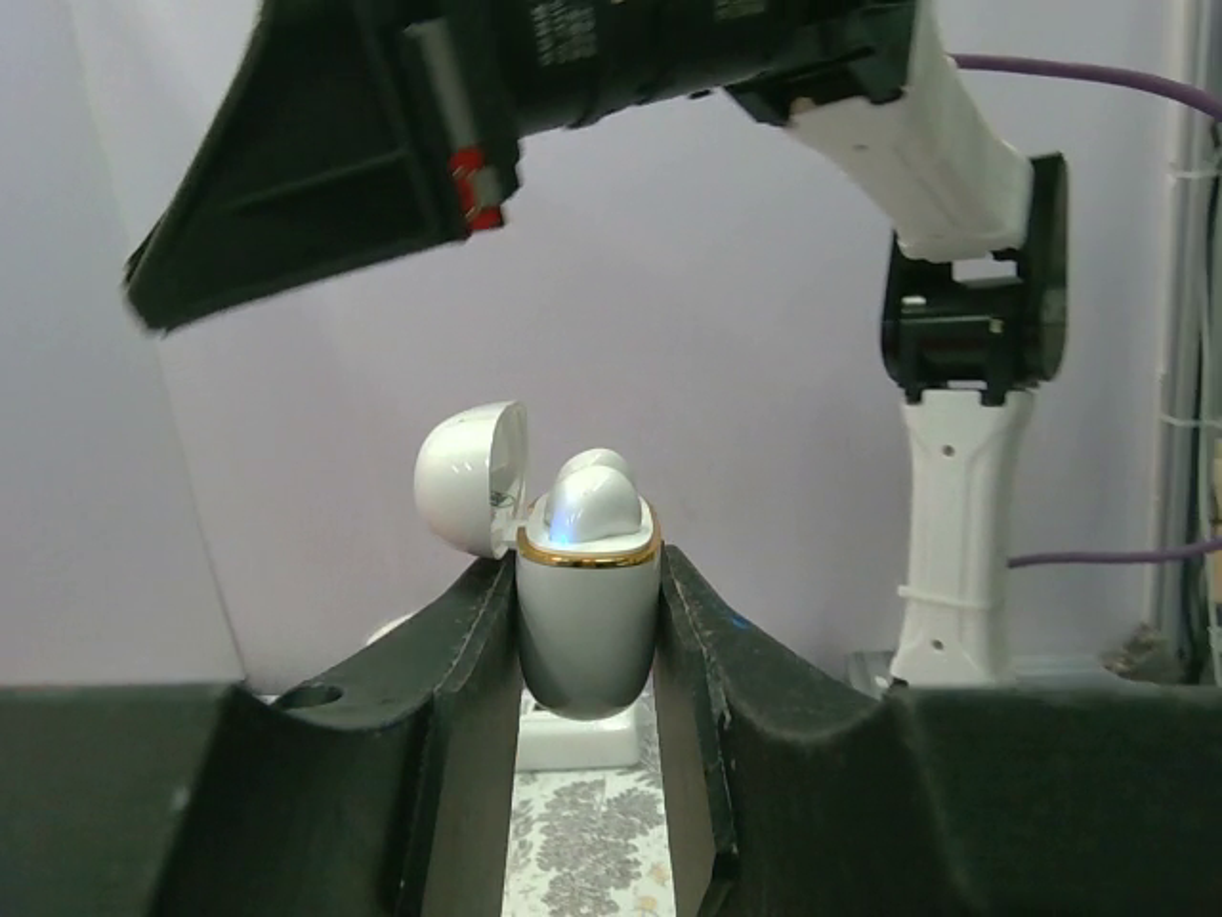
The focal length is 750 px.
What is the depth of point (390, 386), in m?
0.814
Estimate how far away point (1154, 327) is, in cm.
67.2
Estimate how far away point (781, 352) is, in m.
0.729
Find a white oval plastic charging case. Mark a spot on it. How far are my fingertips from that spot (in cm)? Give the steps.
Where the fingertips would meet: at (589, 556), depth ≈ 14.9 cm
White oval plastic charging case: at (587, 539), depth ≈ 10.9 cm
Forward = object depth − fingertip depth = 10.9 − 14.9 = -4.0 cm
Right of the fingertips ≈ 0.0 cm
Down from the fingertips ≈ -0.7 cm
Straight-line distance = √(forward² + right² + down²) = √((-4.0)² + 0.0² + (-0.7)²) = 4.1 cm
